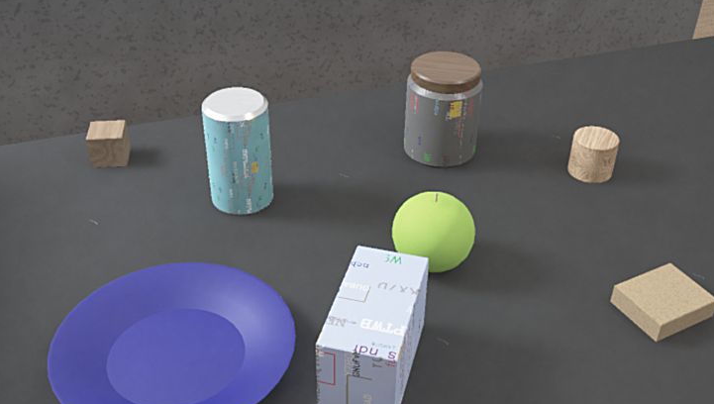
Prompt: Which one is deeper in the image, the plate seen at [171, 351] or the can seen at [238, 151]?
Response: can

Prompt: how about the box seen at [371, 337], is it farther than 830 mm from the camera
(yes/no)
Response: no

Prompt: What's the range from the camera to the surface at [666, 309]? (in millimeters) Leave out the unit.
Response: 748

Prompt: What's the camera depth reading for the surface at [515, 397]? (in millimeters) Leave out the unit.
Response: 690

